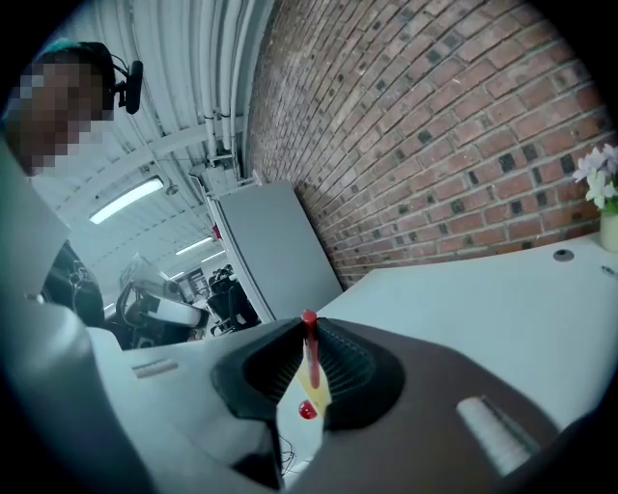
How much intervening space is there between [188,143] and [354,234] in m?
2.107

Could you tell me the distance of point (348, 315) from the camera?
17.67 inches

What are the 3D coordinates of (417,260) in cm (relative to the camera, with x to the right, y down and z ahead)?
(43.3, 5.7, 50.1)

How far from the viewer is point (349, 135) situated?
0.515m

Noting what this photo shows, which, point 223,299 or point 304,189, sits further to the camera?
point 223,299

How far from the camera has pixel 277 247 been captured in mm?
851

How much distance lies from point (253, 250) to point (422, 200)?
0.814m

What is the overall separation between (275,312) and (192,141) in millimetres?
2077

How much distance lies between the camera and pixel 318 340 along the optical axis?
100mm

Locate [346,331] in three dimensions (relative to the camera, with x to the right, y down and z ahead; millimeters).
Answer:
(24, 55, 84)

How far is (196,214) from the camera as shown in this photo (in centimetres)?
280.2

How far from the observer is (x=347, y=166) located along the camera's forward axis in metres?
0.606

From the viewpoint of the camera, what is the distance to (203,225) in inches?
132.91

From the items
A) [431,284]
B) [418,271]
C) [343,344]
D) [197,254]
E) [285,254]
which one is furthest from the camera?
[197,254]

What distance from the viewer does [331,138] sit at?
0.593 metres

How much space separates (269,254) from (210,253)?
343.6 cm

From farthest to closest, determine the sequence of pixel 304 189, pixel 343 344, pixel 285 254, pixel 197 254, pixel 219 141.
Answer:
1. pixel 197 254
2. pixel 219 141
3. pixel 304 189
4. pixel 285 254
5. pixel 343 344

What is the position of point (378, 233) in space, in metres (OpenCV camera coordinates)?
(0.314, -0.058, 0.624)

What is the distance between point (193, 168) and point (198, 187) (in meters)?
0.356

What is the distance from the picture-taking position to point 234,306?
1298 mm

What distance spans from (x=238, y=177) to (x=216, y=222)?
1.858 meters

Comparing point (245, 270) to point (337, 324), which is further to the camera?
point (245, 270)

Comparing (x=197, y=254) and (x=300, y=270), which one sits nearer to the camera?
(x=300, y=270)
